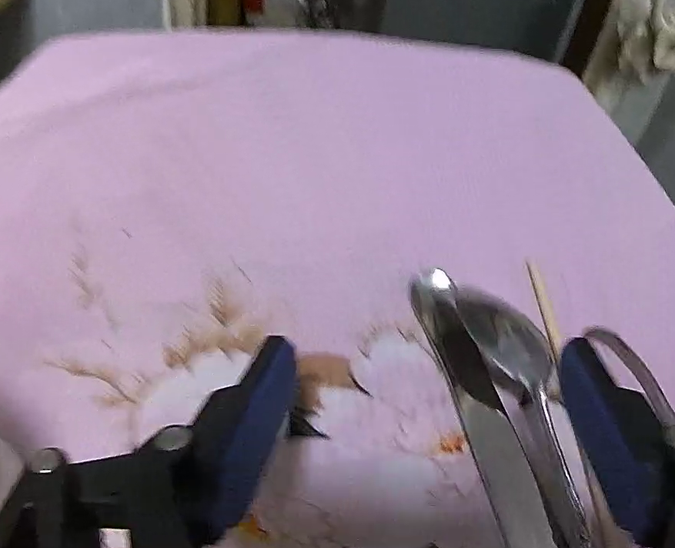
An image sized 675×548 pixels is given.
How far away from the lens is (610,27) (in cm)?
62.3

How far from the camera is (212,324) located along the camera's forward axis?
0.559ft

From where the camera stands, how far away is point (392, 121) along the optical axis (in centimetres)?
26.1

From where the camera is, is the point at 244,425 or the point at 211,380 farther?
the point at 211,380

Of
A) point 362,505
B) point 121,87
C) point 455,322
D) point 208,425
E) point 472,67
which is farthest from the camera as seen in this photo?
point 472,67

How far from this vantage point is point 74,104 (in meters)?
0.246

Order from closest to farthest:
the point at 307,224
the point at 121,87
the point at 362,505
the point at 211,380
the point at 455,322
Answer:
1. the point at 362,505
2. the point at 211,380
3. the point at 455,322
4. the point at 307,224
5. the point at 121,87

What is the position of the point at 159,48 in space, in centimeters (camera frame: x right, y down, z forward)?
(-13.3, -15.3, 29.4)

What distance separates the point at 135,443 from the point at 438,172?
0.189 m

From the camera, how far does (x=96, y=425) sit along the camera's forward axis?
0.143 m

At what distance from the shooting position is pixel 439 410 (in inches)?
6.16

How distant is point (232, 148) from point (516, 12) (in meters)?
1.001

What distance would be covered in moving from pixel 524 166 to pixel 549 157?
2.5cm

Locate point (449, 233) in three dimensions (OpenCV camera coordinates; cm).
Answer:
(5.1, -1.8, 21.1)

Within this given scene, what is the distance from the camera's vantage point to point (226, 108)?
0.253m

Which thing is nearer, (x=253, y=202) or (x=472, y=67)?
(x=253, y=202)

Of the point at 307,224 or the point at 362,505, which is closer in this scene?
the point at 362,505

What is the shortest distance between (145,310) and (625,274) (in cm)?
21.8

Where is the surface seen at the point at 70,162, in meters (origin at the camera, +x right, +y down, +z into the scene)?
(-0.142, -0.052, 0.214)

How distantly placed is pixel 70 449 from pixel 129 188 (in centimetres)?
12.2

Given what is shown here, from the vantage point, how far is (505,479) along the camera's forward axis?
5.50 inches

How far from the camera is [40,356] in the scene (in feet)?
0.505
